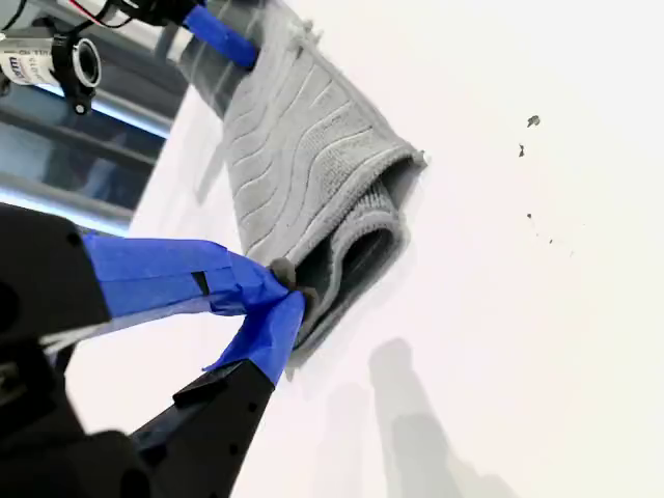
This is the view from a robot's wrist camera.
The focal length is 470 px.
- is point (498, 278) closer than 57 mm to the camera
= No
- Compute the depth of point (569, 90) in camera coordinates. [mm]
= 109
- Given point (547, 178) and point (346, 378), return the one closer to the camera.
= point (547, 178)
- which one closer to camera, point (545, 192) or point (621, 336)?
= point (621, 336)
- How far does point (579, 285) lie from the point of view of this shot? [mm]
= 93
